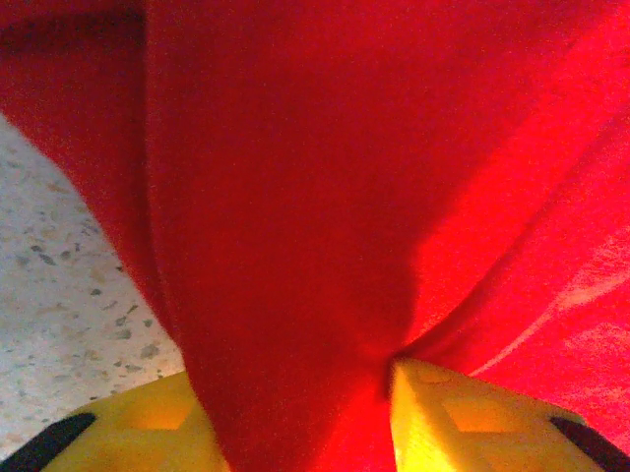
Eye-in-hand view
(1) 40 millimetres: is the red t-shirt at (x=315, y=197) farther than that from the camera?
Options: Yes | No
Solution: Yes
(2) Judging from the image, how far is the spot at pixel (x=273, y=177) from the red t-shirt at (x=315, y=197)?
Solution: 9 millimetres.
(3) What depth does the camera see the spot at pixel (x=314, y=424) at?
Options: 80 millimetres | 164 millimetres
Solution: 80 millimetres
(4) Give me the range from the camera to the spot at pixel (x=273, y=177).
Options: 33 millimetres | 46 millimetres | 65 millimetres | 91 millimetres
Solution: 65 millimetres
